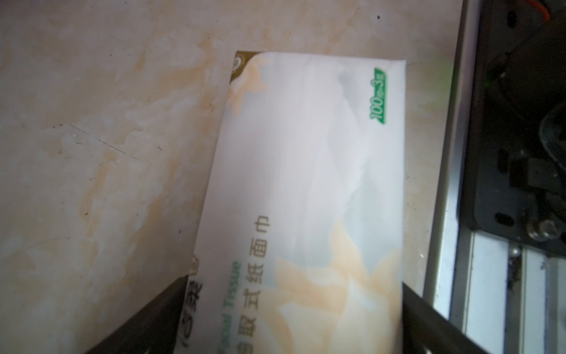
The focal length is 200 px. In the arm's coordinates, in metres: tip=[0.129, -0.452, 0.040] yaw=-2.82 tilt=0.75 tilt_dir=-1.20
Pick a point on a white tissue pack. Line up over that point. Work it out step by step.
White tissue pack: at (293, 285)
Spot straight below the gripper: (286, 287)
Gap right in the picture ≈ 0.004 m
Gap up in the picture ≈ 0.006 m
Picture right, in the arm's axes = (cos(yaw), sin(yaw)) = (cos(-2.82), sin(-2.82)) = (-0.949, -0.316)
Picture up, in the arm's axes = (-sin(yaw), cos(yaw)) = (0.316, -0.949)
Move = gap right · picture right + gap up · picture up = 0.004 · (-0.949, -0.316) + 0.006 · (0.316, -0.949) = (-0.002, -0.007) m
Goal = tip + move = (0.129, -0.452) + (-0.002, -0.007) = (0.127, -0.459) m
Distance to move = √((-0.002)² + (-0.007)²) = 0.007 m
Lined up already (within 0.02 m)? 0.007 < 0.02, so yes
